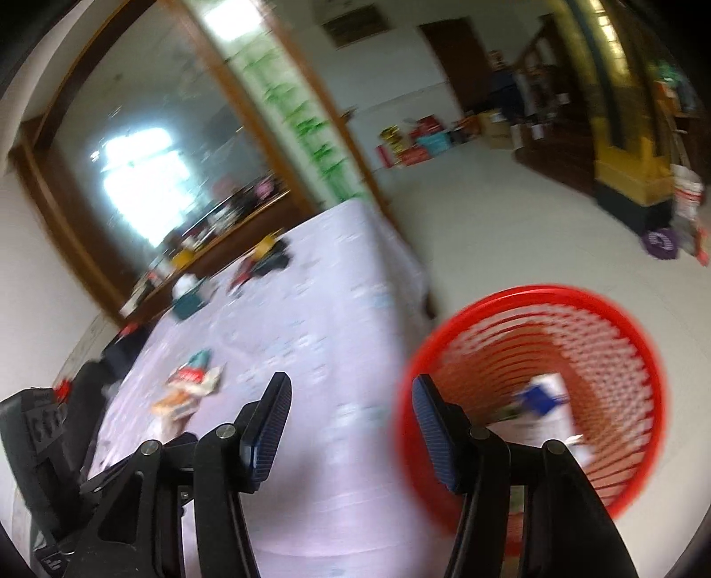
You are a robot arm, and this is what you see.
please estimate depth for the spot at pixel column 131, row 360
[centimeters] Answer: 112.0
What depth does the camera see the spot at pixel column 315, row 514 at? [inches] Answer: 6.9
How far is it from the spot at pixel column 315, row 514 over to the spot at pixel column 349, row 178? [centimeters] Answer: 109.3
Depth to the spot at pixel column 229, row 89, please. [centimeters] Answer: 64.7
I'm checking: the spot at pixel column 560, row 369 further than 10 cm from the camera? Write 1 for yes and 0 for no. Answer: 1
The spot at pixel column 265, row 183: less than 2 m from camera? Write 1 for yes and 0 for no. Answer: 1
